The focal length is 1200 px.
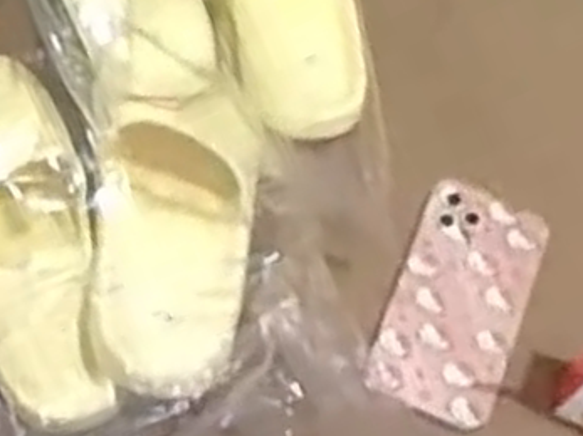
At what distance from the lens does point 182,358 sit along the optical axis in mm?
681

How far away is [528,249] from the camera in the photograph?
0.808m

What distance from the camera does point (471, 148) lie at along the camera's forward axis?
3.631 ft

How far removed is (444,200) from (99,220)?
240 mm

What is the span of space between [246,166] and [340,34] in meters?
0.135

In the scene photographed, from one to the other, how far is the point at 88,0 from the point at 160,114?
0.270 ft

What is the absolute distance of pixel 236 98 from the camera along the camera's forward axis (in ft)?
2.516

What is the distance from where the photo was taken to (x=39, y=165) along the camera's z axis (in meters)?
0.709

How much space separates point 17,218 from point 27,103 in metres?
0.076

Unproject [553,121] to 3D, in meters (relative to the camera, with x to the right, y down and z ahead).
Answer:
(0.223, -0.083, 1.080)

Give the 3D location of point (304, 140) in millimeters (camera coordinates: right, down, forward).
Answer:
(8, -51, 789)

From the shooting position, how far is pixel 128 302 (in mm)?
676

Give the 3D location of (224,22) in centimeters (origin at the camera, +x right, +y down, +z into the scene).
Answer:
(-4.0, -11.6, 71.7)

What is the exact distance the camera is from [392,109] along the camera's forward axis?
1.110 metres

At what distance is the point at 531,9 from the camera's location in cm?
106.2

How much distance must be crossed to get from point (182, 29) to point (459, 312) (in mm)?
248

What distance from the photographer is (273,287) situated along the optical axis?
0.645 metres
